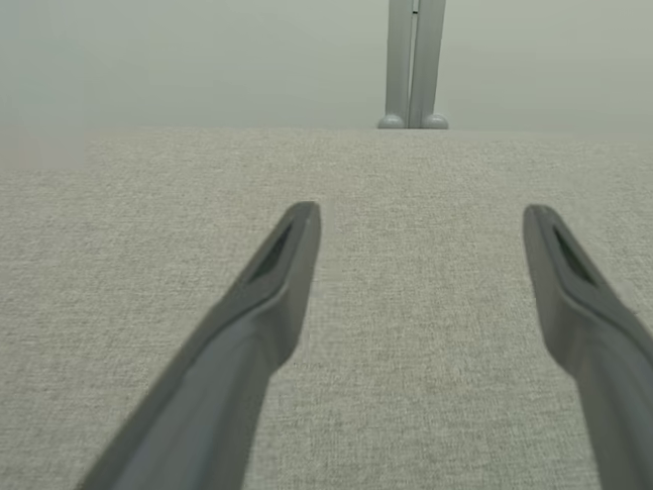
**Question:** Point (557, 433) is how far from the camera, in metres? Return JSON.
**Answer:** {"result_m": 0.185}

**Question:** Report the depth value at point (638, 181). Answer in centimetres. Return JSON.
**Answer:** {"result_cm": 32.1}

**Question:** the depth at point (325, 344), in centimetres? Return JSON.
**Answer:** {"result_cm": 22.5}

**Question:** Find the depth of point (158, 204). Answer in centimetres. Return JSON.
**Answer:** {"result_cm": 31.8}

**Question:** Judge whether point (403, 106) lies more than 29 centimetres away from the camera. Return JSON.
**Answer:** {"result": true}

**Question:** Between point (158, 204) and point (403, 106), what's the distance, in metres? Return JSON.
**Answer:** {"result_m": 0.491}

